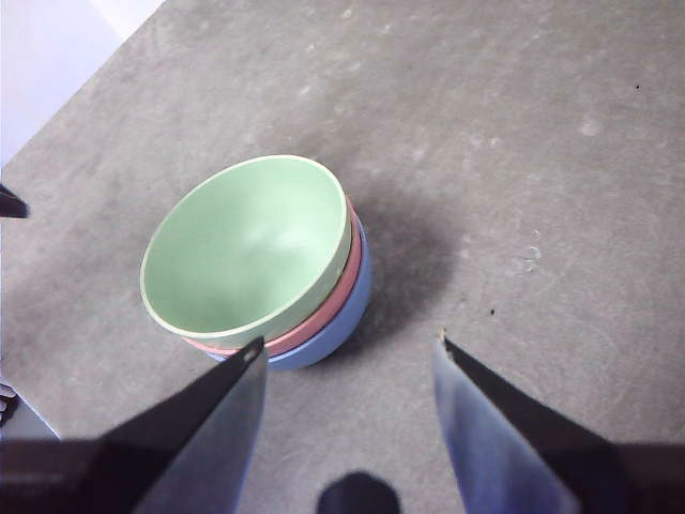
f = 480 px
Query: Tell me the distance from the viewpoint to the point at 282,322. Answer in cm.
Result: ~28.5 cm
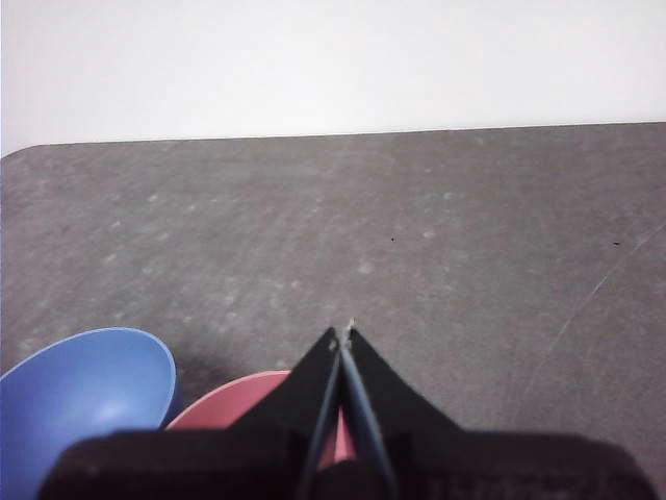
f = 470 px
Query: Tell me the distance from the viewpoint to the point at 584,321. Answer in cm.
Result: ~40.4 cm
